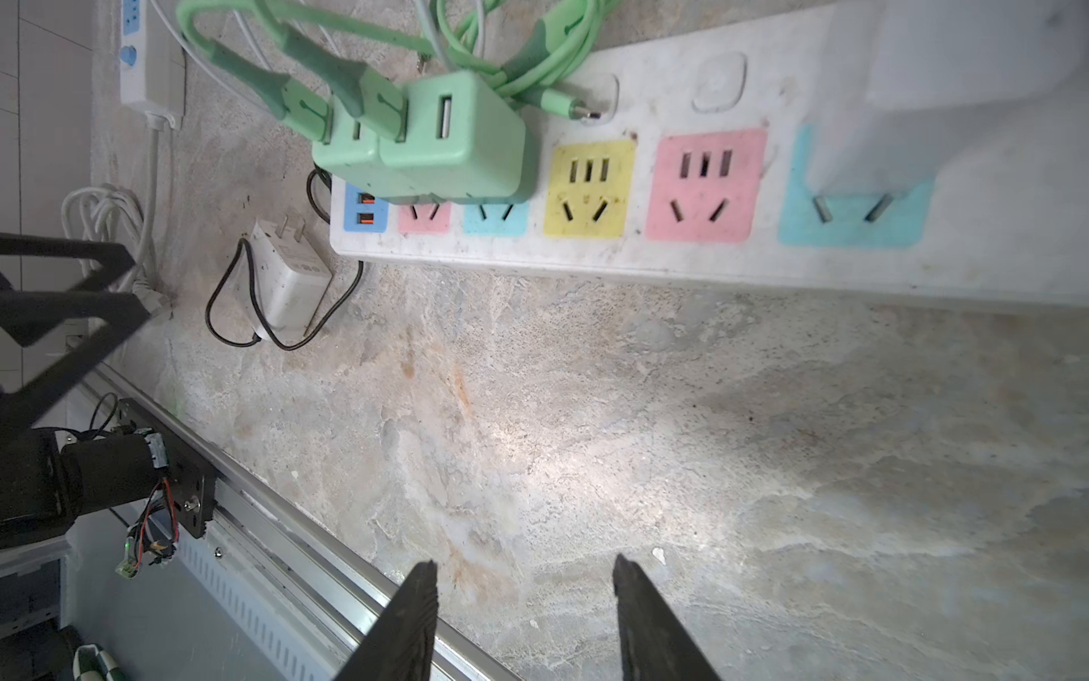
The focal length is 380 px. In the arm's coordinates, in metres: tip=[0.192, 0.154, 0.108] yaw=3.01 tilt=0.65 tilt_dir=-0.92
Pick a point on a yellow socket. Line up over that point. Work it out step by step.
Yellow socket: at (589, 189)
Going straight down, the gripper lands at: (619, 475)
Gap right in the picture: about -0.003 m
Gap up in the picture: about 0.115 m
Picture right, in the arm's axes = (cos(yaw), sin(yaw)) = (cos(3.01), sin(3.01)) = (-0.991, 0.131)
Picture up, in the arm's axes = (-sin(yaw), cos(yaw)) = (-0.131, -0.991)
Move = gap right * picture right + gap up * picture up = -0.003 * (-0.991, 0.131) + 0.115 * (-0.131, -0.991) = (-0.012, -0.114) m
Target = tip + move = (0.192, 0.154) + (-0.012, -0.114) = (0.180, 0.040) m
Length of the move = sqrt((-0.012)^2 + (-0.114)^2) = 0.115 m
Lined up to begin with (within 0.02 m)? 0.115 >= 0.02, so no
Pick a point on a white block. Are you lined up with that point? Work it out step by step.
White block: at (943, 88)
Going straight down, the gripper lands at: (619, 475)
Gap right in the picture: about 0.077 m
Gap up in the picture: about 0.095 m
Picture right, in the arm's axes = (cos(yaw), sin(yaw)) = (cos(3.01), sin(3.01)) = (-0.991, 0.131)
Picture up, in the arm's axes = (-sin(yaw), cos(yaw)) = (-0.131, -0.991)
Move = gap right * picture right + gap up * picture up = 0.077 * (-0.991, 0.131) + 0.095 * (-0.131, -0.991) = (-0.089, -0.084) m
Target = tip + move = (0.192, 0.154) + (-0.089, -0.084) = (0.103, 0.070) m
Length of the move = sqrt((-0.089)^2 + (-0.084)^2) = 0.122 m
Lined up (within 0.02 m)? 0.122 >= 0.02, so no
